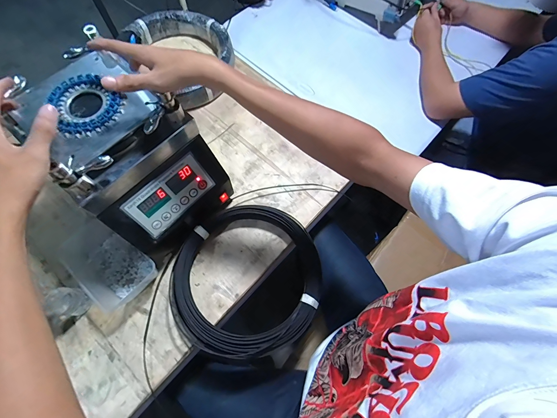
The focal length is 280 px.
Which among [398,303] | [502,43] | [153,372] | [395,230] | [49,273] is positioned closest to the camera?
[398,303]

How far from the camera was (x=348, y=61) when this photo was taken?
904mm

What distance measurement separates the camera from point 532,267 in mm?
210

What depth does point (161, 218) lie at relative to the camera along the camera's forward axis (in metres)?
0.512

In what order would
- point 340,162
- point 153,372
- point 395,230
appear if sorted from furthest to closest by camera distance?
point 395,230, point 153,372, point 340,162

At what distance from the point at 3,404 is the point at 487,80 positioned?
3.137ft

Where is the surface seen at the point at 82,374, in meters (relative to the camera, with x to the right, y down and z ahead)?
(-0.376, 0.317, 0.530)

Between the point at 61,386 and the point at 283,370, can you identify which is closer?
the point at 61,386

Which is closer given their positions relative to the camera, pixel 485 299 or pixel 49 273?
pixel 485 299

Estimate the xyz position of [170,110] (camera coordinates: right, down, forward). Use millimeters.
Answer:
(-169, -153, 433)

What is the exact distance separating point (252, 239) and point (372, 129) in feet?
1.197

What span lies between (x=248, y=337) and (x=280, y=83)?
2.248 ft

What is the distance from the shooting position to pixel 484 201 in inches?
10.27

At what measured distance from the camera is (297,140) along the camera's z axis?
15.62 inches

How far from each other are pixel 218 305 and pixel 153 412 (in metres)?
0.926

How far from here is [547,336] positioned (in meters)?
0.173

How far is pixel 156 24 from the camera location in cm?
80.1

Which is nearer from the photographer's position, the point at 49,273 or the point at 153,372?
the point at 153,372

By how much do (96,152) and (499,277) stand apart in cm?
49.7

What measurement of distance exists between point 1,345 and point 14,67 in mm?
2424

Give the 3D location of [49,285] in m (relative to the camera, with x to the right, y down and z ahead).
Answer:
(-0.483, 0.161, 0.583)

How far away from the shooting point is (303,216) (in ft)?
2.155

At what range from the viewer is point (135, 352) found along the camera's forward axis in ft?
1.788
